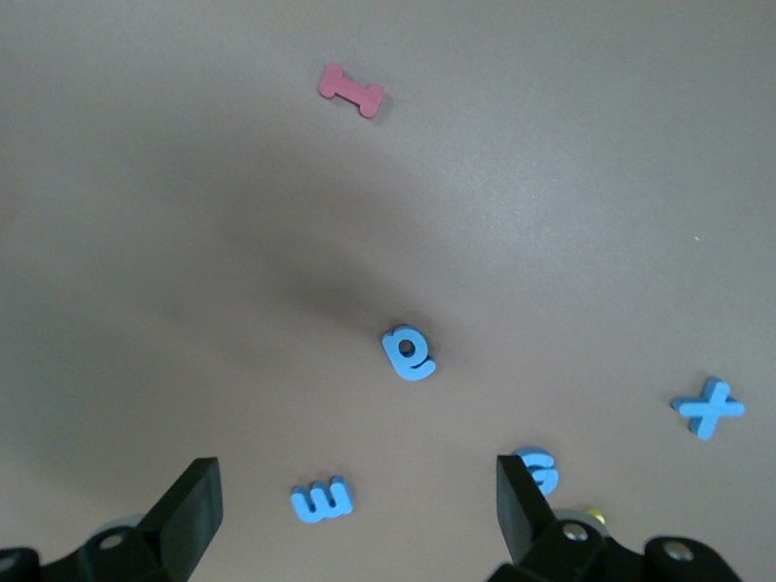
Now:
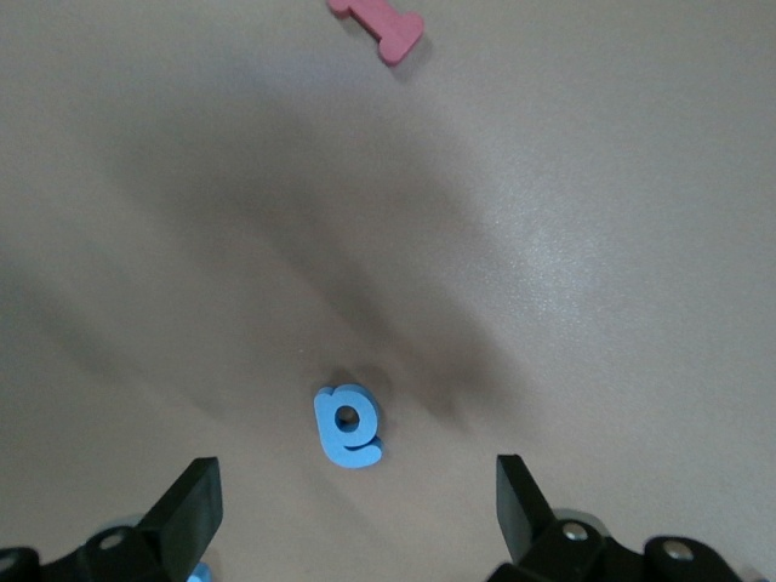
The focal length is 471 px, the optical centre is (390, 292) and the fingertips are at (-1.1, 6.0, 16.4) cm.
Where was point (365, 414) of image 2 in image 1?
[418, 342]
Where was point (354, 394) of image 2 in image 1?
[408, 331]
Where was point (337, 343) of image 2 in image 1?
[386, 302]
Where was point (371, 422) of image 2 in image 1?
[423, 347]
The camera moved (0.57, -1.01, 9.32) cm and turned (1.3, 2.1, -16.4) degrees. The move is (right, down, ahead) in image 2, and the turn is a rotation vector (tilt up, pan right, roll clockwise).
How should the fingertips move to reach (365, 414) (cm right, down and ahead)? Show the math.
Match in image 1: (418, 342)
Lens distortion: small
With the camera's turn undone = (418, 342) rotated by (-1.3, -2.1, 16.4) degrees = (384, 356)
Shift in y = 356 - 414 = -58 px
Pixels from centre = 356 - 292 = 64 px
Depth = (focal length * move down - pixels from centre * move ahead) / shift = (471 * (-1.01) - 64 * 9.32) / (-58) = (-475.71 - 596.48) / (-58) = -1072.19 / (-58) = 18.5 cm
Right of the camera = (x - centre x) * depth / focal length = (365 - 390) * 18.5 / 471 = -1.0 cm
Down from the camera = (y - centre y) * depth / focal length = (414 - 292) * 18.5 / 471 = 4.8 cm
From the fingertips = (right, down, depth) - fingertips = (-1.0, 4.8, 18.5) - (-1.1, 6.0, 16.4) = (0.1, -1.2, 2.1) cm
Would closing now pinch that exact spot? no
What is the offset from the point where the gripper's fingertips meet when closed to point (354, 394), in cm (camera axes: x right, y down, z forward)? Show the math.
Match in image 1: (408, 331)
Lens distortion: small
With the camera's turn undone = (408, 331) rotated by (-1.3, -2.1, 16.4) degrees = (378, 343)
Shift in y = 343 - 394 = -51 px
Pixels from centre = 343 - 292 = 51 px
Depth = (focal length * move down - pixels from centre * move ahead) / shift = (471 * (-1.01) - 51 * 9.32) / (-51) = (-475.71 - 475.32) / (-51) = -951.03 / (-51) = 18.6 cm
Right of the camera = (x - centre x) * depth / focal length = (354 - 390) * 18.6 / 471 = -1.4 cm
Down from the camera = (y - centre y) * depth / focal length = (394 - 292) * 18.6 / 471 = 4.0 cm
From the fingertips = (right, down, depth) - fingertips = (-1.4, 4.0, 18.6) - (-1.1, 6.0, 16.4) = (-0.3, -2.0, 2.2) cm
Would closing now pinch that exact spot? no
